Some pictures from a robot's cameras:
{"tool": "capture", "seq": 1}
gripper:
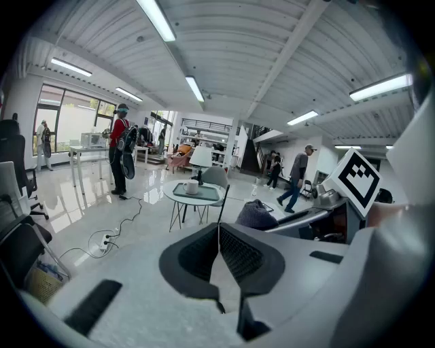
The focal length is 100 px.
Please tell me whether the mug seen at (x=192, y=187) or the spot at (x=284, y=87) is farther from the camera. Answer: spot at (x=284, y=87)
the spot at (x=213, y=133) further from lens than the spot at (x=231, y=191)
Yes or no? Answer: yes
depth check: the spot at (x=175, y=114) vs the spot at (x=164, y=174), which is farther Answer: spot at (x=175, y=114)
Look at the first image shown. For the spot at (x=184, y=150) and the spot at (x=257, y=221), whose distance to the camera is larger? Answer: spot at (x=184, y=150)
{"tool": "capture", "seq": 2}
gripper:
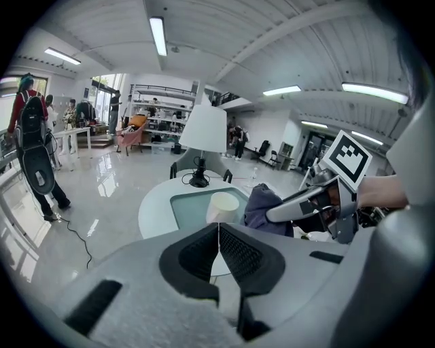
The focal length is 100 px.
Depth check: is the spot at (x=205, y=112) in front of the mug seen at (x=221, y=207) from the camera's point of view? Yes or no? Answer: no
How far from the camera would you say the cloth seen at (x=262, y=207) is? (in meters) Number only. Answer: 0.16
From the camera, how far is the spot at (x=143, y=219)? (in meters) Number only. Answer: 0.26
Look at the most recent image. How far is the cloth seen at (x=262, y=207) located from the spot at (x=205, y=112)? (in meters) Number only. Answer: 0.36
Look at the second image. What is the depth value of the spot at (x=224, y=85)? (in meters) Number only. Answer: 3.06
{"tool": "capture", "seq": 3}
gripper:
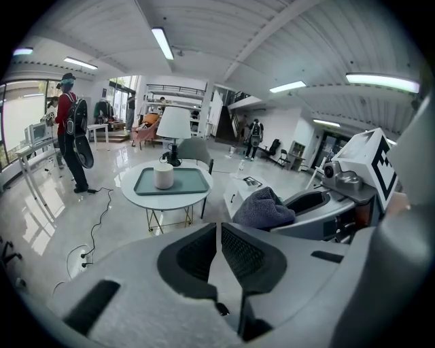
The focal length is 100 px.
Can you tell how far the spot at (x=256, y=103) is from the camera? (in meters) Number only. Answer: 4.42
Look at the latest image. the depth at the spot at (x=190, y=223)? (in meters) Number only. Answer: 0.99
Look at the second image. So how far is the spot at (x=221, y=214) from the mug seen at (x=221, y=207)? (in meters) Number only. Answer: 0.02
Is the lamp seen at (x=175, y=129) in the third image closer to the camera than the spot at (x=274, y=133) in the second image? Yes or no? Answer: yes
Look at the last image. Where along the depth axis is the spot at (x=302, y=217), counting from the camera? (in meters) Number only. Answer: 0.09
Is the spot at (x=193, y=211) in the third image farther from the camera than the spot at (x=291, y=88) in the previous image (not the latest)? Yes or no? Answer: no
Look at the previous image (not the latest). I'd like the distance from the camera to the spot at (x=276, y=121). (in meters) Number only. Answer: 4.01
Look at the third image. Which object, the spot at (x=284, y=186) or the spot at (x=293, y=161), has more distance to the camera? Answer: spot at (x=293, y=161)
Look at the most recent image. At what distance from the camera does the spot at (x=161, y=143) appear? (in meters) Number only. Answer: 3.28
